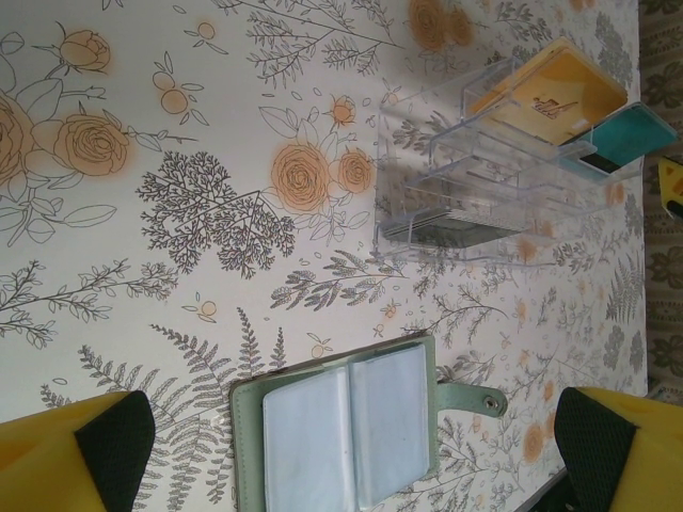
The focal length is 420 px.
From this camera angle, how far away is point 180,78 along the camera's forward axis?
0.659ft

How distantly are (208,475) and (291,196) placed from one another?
0.505 feet

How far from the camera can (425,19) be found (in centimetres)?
31.1

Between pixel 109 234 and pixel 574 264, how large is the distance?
0.47 meters

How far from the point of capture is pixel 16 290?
0.16 metres

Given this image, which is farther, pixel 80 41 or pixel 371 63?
pixel 371 63

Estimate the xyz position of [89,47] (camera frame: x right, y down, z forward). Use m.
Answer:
(-0.110, -0.090, 0.177)

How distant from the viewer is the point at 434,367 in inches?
12.57

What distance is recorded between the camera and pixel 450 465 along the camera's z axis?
333 millimetres

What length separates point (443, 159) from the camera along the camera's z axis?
0.32 m

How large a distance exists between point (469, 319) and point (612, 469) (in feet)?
0.91

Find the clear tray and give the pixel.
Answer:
(459, 181)

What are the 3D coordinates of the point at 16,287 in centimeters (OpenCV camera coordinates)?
(-13.0, 1.2, 16.2)

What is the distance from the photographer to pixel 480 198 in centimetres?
35.5

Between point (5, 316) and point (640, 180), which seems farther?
point (640, 180)

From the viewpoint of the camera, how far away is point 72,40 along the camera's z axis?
0.568 feet

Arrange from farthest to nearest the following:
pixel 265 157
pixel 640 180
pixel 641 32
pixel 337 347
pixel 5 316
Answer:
1. pixel 641 32
2. pixel 640 180
3. pixel 337 347
4. pixel 265 157
5. pixel 5 316

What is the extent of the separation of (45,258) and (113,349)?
0.05 m
